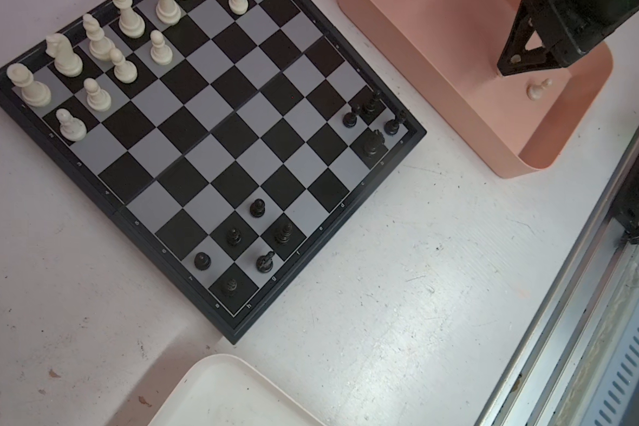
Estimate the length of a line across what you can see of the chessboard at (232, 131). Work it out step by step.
Actual size ≈ 24.9 cm
Opposite edges: (106, 0), (332, 235)
Size in the image = √((332 - 106)² + (235 - 0)²) = 326 px
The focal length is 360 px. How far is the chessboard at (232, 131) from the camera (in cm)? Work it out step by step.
Depth = focal length · actual size / size in the image = 360 · 24.9 / 326 = 27.5 cm
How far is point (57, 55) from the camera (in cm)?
25.7
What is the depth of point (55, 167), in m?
0.280
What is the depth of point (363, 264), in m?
0.329
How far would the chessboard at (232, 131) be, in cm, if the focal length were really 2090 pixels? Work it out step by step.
Depth = focal length · actual size / size in the image = 2090 · 24.9 / 326 = 159.6 cm
